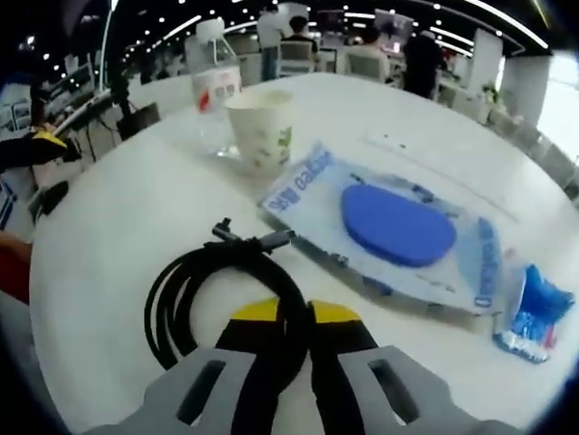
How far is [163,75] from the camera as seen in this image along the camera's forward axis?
2.941 m

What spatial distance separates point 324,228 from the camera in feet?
0.508

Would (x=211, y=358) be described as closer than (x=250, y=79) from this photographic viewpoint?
Yes

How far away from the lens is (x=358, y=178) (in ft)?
0.629

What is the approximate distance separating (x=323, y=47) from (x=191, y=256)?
3.540m

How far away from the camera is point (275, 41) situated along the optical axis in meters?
2.289

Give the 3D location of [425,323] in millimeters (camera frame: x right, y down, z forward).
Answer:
(92, 74, 103)

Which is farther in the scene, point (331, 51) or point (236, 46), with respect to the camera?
point (236, 46)

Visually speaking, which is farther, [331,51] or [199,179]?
[331,51]

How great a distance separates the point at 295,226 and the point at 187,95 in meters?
1.975

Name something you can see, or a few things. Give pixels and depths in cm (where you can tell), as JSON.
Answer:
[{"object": "coiled black cable", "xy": [223, 292]}, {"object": "paper cup", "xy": [262, 128], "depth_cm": 16.4}, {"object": "small blue packet", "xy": [537, 316]}, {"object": "water bottle", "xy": [214, 104]}]

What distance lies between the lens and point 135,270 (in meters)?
0.137

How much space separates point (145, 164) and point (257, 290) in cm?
27.5

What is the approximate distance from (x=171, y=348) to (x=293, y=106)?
21.5 centimetres

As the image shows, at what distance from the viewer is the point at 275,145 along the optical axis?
182mm

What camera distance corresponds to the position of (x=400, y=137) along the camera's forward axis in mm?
284

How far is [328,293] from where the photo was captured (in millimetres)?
127

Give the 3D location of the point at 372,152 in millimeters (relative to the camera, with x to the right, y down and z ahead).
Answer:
(109, -85, 245)
